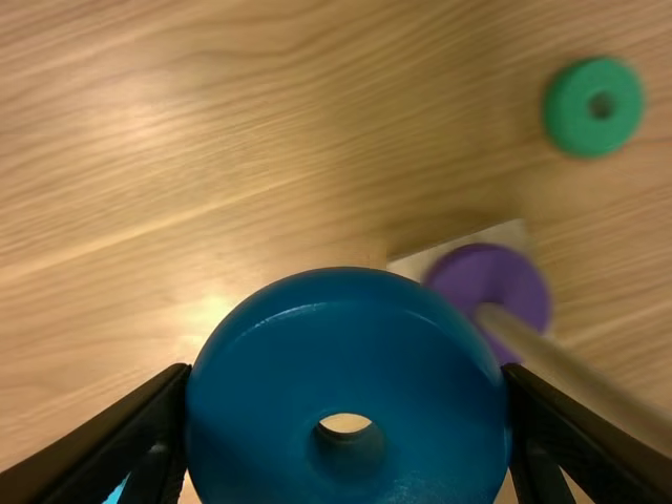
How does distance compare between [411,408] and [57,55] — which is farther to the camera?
[57,55]

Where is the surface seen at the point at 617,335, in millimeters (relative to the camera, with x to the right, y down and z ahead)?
(189, 58, 276)

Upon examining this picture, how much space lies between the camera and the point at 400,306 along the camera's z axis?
0.071 m

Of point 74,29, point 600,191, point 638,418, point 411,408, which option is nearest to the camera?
point 411,408

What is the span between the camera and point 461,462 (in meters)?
0.073

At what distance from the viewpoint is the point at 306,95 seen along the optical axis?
9.69 inches

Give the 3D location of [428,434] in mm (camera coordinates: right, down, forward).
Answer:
(16, 33, 73)

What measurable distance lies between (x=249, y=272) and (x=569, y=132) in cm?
20.9

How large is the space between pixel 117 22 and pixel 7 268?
162 millimetres

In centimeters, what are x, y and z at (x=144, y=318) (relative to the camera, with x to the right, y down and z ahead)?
(-12.3, 4.3, 25.8)

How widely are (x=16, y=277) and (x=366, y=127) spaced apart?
0.235 m

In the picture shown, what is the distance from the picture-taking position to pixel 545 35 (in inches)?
9.80

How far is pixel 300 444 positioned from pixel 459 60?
0.799ft

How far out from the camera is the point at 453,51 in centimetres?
24.7

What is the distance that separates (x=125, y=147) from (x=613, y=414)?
268mm

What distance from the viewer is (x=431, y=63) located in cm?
24.8

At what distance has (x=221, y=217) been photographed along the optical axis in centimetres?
25.3

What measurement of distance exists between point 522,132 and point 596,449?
0.775 feet

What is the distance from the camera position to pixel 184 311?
10.19 inches

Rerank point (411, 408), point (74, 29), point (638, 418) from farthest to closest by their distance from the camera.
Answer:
1. point (74, 29)
2. point (638, 418)
3. point (411, 408)

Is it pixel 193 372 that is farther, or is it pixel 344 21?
pixel 344 21

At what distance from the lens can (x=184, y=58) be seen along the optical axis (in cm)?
24.0

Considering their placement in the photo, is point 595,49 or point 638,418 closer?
point 638,418
